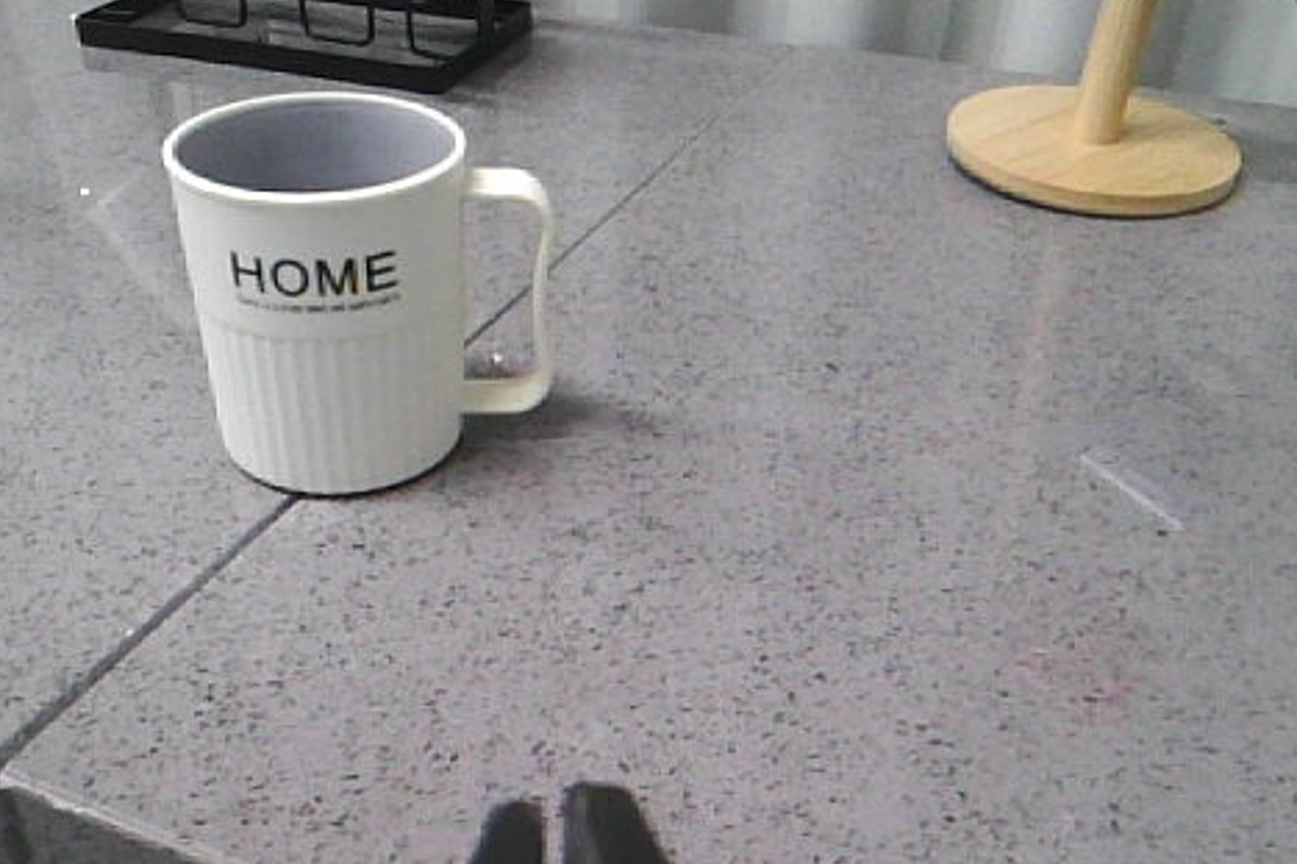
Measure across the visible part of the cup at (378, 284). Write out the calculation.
Physical size ≈ 11.5 cm
Endpoints: (338, 92), (417, 472)
Size in pixels = √((417 − 338)² + (472 − 92)²) = 388 px
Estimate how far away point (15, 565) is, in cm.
38.1
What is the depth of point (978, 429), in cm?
44.2
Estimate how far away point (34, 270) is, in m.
0.532
